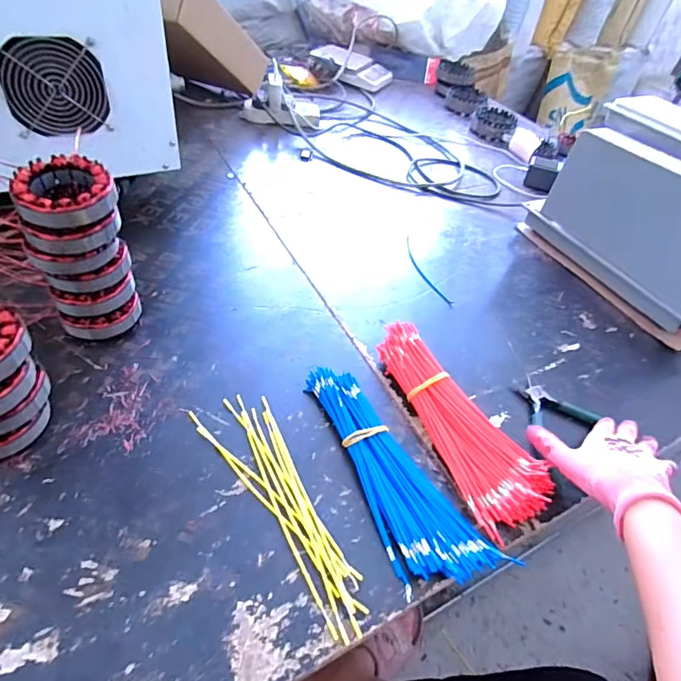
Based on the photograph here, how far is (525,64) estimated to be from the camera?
1.759 meters

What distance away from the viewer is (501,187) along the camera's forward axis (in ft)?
3.142

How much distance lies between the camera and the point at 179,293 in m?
0.611

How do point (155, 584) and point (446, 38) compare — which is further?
point (446, 38)

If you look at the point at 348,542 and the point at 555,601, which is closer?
the point at 348,542

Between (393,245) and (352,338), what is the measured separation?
245mm

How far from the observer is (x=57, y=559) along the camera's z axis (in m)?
0.373

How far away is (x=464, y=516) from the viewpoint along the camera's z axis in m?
0.439

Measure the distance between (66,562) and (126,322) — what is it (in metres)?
0.269

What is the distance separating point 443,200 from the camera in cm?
89.5

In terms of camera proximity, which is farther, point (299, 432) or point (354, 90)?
point (354, 90)

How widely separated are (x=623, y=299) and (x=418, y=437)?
0.459 m

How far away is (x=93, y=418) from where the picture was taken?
1.531 feet

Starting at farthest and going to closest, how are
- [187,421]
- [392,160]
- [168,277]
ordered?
[392,160]
[168,277]
[187,421]

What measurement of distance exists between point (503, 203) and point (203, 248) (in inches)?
24.17

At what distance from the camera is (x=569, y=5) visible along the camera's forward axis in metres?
1.748

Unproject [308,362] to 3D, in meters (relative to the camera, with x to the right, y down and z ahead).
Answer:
(-0.039, 0.027, 0.554)

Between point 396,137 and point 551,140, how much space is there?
0.380 metres

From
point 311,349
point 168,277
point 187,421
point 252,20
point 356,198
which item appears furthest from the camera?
point 252,20

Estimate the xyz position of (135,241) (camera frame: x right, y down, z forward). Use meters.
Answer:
(-0.309, -0.149, 0.681)

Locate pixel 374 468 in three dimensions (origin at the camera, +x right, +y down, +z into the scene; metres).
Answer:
(0.035, 0.129, 0.452)

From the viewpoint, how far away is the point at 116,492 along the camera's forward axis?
418 mm

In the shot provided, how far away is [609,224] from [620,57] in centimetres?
180.4
